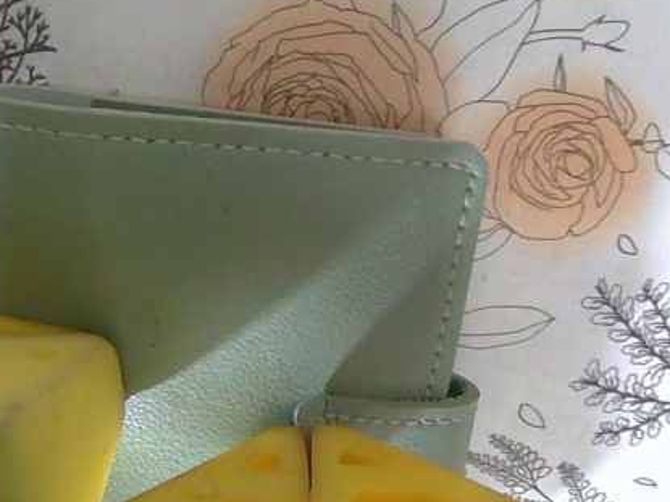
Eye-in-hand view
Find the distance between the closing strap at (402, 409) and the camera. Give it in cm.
Roughly 10.1 centimeters.

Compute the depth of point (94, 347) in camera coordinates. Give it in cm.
Roughly 8.7 centimeters.

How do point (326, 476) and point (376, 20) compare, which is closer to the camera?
Point (326, 476).

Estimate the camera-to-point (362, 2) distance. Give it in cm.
Roughly 9.9 centimeters.

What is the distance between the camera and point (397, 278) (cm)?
Roughly 9.5 centimeters.

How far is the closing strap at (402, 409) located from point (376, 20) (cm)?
Roughly 6.2 centimeters.

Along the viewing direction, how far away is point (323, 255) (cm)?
Roughly 9.2 centimeters.

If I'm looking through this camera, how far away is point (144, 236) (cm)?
Roughly 8.8 centimeters.

